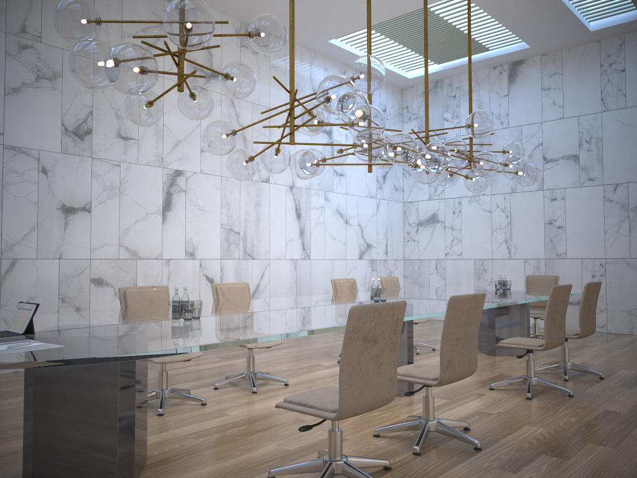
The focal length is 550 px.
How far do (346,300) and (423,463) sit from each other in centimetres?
212

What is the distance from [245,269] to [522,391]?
185 inches

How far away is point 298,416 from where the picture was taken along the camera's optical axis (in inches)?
170

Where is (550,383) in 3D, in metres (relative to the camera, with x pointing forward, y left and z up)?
(5.03, -2.11, -1.32)

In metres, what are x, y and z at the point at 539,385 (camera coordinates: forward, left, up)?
(5.09, -2.04, -1.35)

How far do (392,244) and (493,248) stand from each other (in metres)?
2.08

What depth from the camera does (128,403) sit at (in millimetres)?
2934

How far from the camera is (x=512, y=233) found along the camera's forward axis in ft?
34.1

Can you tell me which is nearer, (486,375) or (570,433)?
(570,433)

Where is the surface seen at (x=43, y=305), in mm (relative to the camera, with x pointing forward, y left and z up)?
(6318, 3153, -759)

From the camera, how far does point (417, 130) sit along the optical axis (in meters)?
11.9

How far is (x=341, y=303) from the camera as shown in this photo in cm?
494

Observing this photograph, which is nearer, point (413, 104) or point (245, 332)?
point (245, 332)

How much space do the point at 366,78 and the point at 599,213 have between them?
6.97 meters

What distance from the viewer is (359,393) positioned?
9.13ft

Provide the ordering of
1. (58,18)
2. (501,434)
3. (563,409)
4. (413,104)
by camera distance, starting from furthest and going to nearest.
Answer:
(413,104), (563,409), (501,434), (58,18)

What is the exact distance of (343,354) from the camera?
2.71 meters

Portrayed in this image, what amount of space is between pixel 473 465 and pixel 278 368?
3.29 m

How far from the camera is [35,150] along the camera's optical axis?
6.30 metres

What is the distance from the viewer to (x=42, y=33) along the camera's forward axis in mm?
6406

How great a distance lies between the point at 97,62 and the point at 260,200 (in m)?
5.82

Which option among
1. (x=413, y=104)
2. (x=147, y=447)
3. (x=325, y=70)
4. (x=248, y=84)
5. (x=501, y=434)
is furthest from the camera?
(x=413, y=104)

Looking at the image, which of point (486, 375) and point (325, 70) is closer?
point (486, 375)
